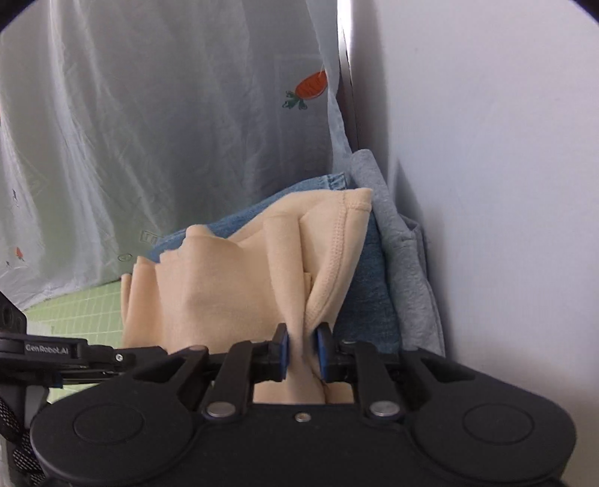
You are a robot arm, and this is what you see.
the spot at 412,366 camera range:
2.9 inches
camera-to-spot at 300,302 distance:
5.6 inches
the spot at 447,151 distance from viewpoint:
5.5 inches
